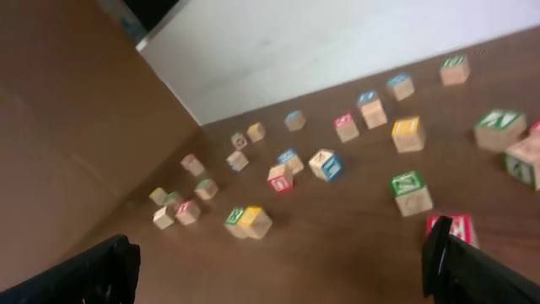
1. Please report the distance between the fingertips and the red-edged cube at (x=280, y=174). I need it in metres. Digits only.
0.340
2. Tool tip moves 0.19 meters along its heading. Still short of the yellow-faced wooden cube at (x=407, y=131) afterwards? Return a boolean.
true
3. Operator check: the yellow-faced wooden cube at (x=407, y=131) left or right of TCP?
right
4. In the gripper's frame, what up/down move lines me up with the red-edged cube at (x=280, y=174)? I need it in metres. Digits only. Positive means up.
-0.143
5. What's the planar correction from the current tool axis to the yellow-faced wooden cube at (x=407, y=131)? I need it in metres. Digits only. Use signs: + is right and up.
(0.178, -0.051)
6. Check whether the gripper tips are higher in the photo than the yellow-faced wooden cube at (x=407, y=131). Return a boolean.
false
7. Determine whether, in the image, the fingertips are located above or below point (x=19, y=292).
above
